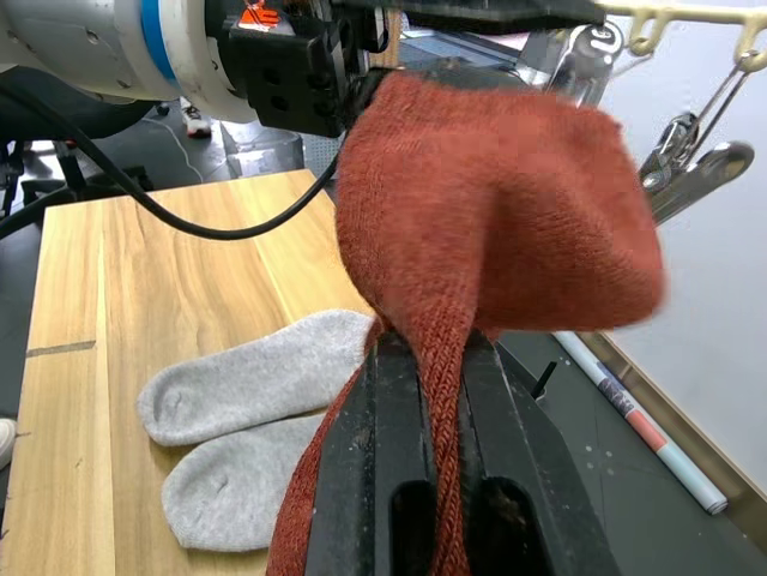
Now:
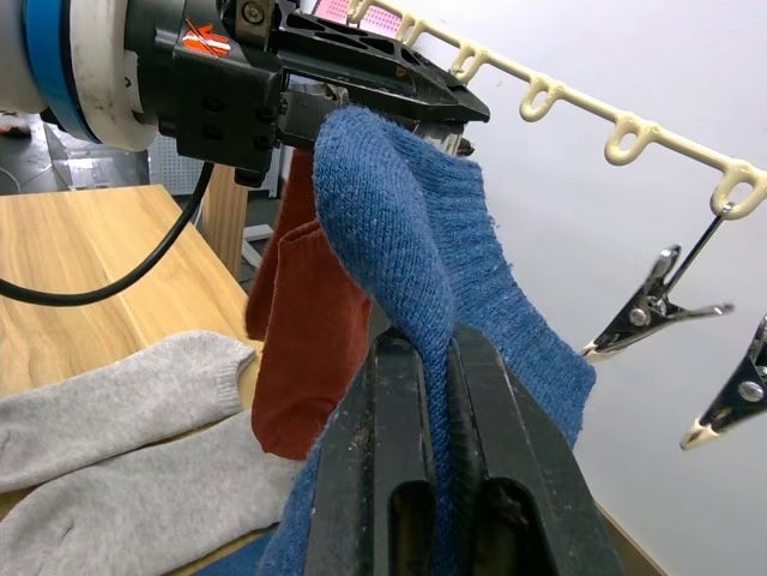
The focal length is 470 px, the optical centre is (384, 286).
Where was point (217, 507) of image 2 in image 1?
hidden
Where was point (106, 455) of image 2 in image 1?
[254, 422]
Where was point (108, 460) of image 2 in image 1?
[256, 426]
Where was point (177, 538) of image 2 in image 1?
hidden
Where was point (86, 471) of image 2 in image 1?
[238, 434]
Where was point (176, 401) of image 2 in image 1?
[316, 376]
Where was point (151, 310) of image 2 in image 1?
[297, 288]
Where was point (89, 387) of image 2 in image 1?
[243, 358]
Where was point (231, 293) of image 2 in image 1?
hidden
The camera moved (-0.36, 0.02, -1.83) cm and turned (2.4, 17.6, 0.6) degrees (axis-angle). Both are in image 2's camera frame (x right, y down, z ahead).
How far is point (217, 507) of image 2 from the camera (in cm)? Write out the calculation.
In image 1: hidden, so can't triangulate
Estimated depth ~ 28.5 cm
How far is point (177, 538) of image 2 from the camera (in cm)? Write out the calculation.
In image 1: hidden, so can't triangulate
Estimated depth ~ 26.4 cm
